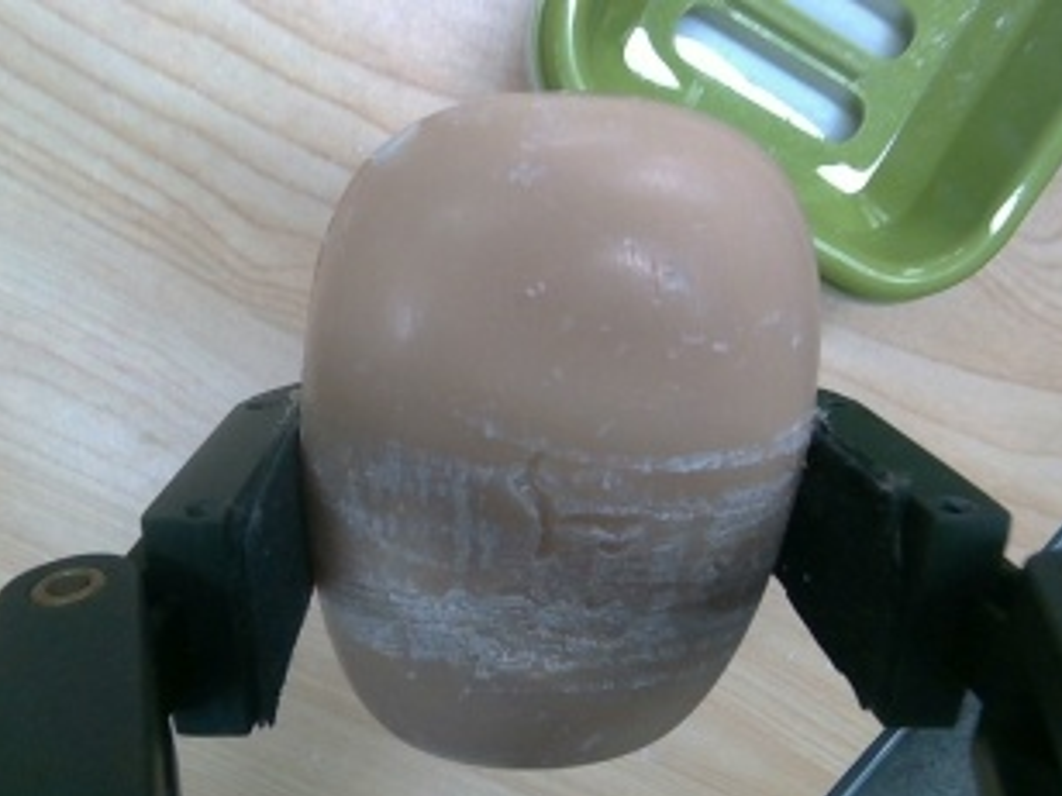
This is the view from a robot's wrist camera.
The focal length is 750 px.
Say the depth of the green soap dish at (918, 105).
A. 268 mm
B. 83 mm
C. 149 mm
C. 149 mm
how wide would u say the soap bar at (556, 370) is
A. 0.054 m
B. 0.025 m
A. 0.054 m
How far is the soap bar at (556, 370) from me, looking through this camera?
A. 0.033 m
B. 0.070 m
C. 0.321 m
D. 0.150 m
B. 0.070 m
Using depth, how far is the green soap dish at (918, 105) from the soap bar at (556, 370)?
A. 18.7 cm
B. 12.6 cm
B. 12.6 cm
